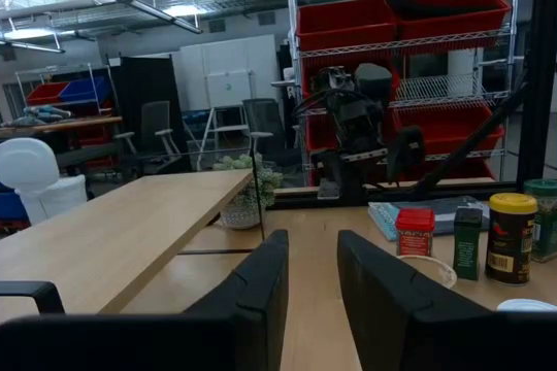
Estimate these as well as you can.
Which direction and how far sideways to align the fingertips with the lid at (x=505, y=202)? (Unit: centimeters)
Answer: right 24.8
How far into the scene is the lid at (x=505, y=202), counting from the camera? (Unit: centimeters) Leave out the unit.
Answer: 39.3
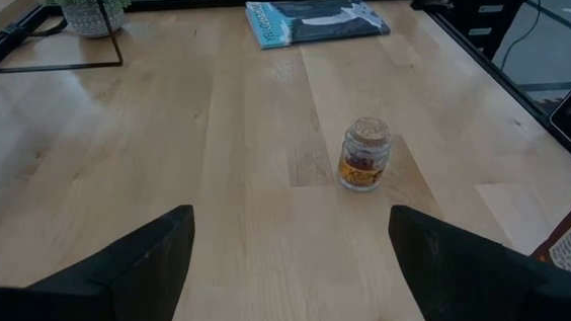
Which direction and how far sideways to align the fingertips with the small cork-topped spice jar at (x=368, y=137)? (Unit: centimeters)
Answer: right 7.4
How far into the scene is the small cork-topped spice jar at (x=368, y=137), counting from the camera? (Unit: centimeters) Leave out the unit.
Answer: 26.7
